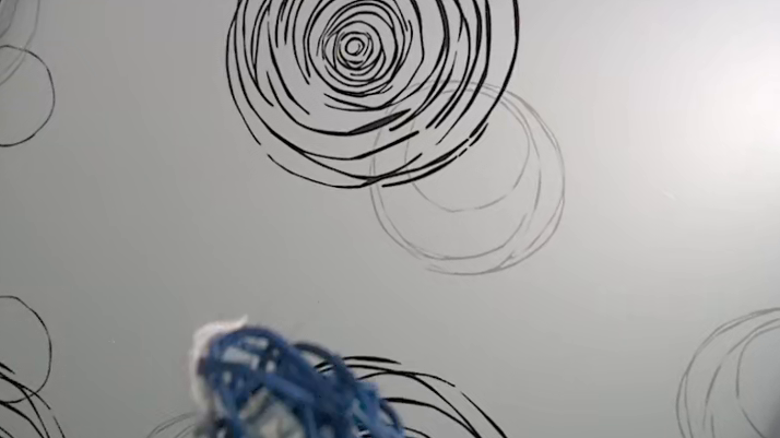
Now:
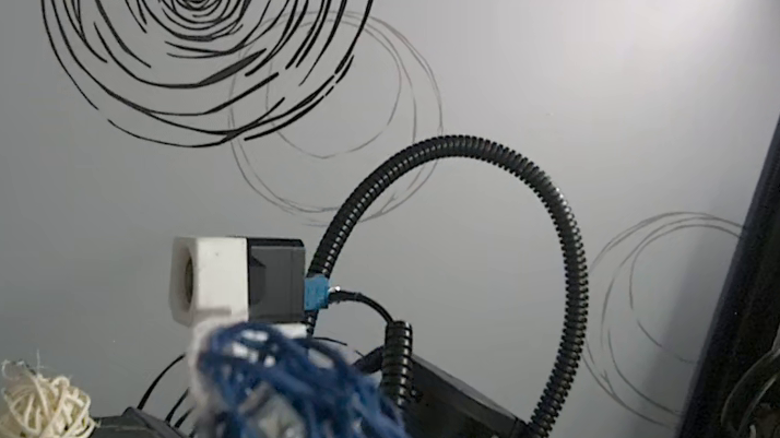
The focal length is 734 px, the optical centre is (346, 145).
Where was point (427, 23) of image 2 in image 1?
[558, 102]
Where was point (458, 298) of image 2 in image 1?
[564, 359]
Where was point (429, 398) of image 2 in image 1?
moved
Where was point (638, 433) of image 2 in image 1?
out of view
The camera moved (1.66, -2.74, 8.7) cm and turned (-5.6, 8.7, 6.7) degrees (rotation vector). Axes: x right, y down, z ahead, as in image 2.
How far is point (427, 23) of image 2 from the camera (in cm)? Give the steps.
Same point in image 1: (558, 102)
Lens distortion: small, but non-square pixels can throw off triangulation
Depth ≈ 68.5 cm
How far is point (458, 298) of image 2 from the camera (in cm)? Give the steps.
Same point in image 1: (564, 359)
Lens distortion: small, but non-square pixels can throw off triangulation
Depth ≈ 69.5 cm
